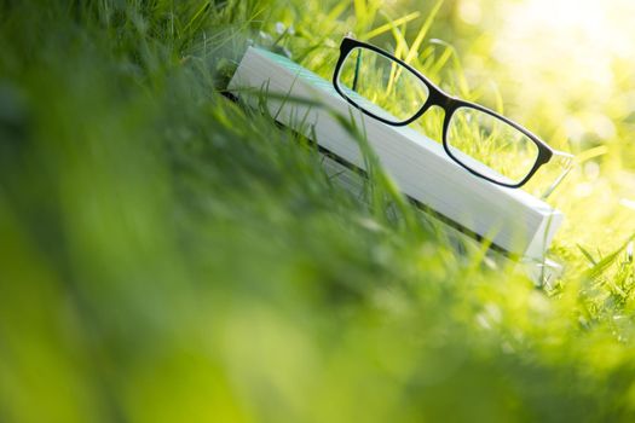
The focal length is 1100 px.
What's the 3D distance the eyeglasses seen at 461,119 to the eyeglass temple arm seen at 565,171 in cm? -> roughly 12.9 centimeters
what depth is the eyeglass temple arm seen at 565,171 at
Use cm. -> roughly 61.0 centimeters
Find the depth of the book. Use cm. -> roughly 54.5 centimeters
